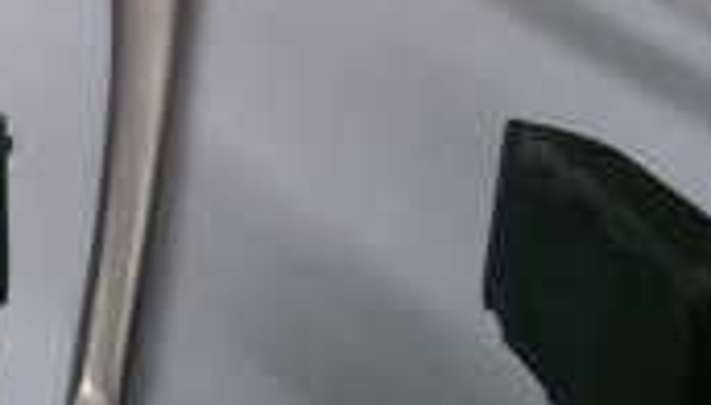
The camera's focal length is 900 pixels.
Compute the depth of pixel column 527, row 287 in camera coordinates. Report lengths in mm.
Approx. 101 mm.
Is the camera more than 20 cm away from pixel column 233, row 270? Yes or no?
No.
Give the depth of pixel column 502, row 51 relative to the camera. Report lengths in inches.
Approx. 6.8 in.
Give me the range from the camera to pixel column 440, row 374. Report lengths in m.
Approx. 0.156 m.
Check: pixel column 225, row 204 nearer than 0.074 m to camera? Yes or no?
No.
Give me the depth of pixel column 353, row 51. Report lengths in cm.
Approx. 16.9 cm.
